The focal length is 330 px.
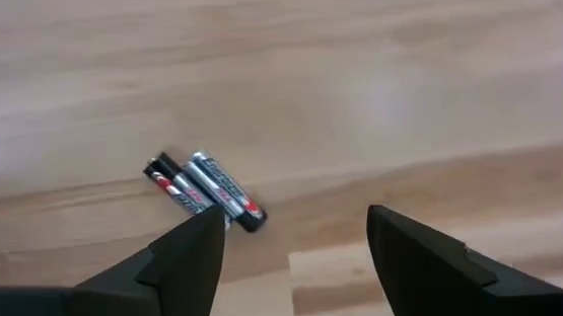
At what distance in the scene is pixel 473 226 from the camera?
0.20 meters

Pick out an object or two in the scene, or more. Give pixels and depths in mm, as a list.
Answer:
- tabletop (370, 72): 168 mm

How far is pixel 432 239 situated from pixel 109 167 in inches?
5.93

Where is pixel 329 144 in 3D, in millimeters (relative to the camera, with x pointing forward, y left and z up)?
(174, -25, 7)

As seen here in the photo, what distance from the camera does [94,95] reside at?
15.4cm

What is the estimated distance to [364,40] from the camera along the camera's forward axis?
0.16 metres

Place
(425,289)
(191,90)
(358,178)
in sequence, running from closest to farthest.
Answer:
(425,289) → (191,90) → (358,178)

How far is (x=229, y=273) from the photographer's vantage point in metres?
0.19

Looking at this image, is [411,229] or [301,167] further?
[301,167]

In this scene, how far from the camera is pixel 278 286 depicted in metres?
0.19

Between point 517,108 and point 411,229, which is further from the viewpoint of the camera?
point 517,108

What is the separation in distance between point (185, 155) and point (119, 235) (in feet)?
0.19

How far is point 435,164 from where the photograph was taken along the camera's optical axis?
185 millimetres

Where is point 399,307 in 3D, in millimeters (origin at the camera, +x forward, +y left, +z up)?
(86, -31, -39)

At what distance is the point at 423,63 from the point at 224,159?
0.370 feet

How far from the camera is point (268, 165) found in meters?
0.17

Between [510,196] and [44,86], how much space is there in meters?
0.26

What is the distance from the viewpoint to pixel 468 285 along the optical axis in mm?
62
